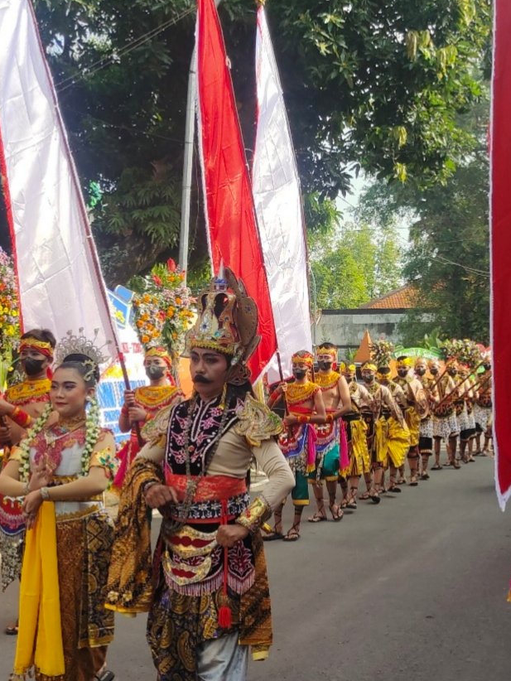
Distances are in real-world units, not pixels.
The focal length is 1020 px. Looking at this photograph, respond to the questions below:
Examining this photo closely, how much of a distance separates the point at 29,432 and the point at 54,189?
1.47 meters

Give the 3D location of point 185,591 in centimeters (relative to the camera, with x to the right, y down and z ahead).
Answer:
(-31, 109, 444)

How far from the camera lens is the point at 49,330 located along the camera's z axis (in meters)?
5.91

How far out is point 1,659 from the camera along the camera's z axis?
6.07 meters

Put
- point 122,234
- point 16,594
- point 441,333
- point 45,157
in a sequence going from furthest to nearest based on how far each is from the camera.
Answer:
point 441,333
point 122,234
point 16,594
point 45,157

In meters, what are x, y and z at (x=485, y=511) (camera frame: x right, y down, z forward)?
(2.78, 2.07, 12.43)

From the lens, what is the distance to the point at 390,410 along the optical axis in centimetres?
1510

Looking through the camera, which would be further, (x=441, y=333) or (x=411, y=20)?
(x=441, y=333)

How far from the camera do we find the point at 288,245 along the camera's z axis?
10.7m

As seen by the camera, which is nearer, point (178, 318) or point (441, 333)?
point (178, 318)

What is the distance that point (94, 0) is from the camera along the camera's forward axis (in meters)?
13.4

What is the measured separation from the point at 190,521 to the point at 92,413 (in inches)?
37.7

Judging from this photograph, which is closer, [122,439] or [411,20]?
[122,439]

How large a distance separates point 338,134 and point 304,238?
7000 millimetres

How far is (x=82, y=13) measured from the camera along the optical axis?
45.2 ft

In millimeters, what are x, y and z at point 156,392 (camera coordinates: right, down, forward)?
(-894, 469, 9211)

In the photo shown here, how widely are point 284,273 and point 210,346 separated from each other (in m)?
5.94

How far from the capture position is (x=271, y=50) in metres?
11.3

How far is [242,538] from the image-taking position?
4370 mm

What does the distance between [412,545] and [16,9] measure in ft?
21.0

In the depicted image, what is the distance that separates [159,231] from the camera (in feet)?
51.3

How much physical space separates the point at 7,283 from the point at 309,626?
501 cm

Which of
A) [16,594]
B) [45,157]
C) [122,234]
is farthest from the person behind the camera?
[122,234]
